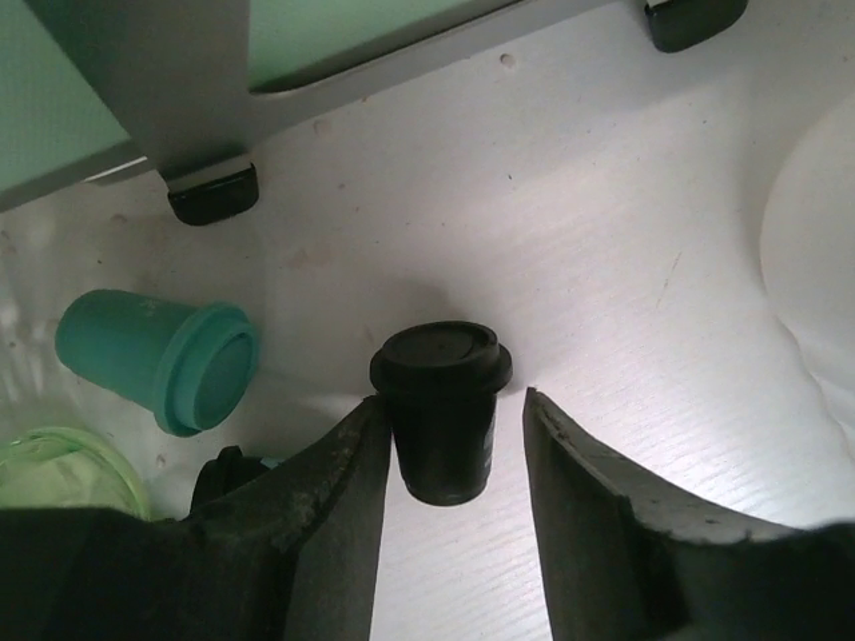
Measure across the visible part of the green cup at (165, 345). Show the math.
Physical size: about 5.1 cm
Opposite edges: (85, 294), (242, 395)
Apparent size = sqrt((242 - 85)^2 + (395 - 294)^2) = 187 px
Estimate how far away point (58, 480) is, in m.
0.146
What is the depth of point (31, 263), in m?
0.145
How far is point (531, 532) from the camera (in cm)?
16.3
